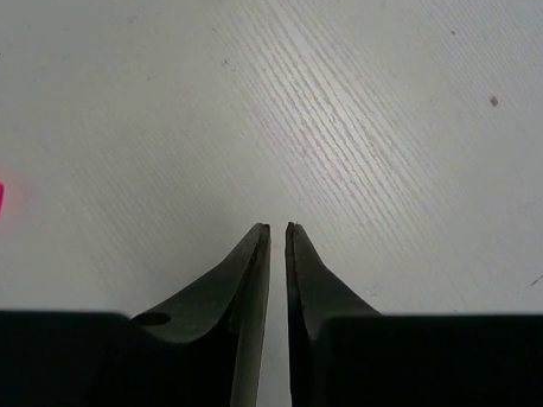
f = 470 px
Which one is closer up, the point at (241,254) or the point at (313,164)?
The point at (241,254) is closest.

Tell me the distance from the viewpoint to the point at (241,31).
Around 31.4 cm.

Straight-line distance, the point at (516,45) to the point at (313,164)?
My estimate is 16.5 cm.

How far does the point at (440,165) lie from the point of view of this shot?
Close to 31.2 cm.

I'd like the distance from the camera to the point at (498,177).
31.1 cm.

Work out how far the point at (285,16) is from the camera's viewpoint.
I'd estimate 31.3 cm.

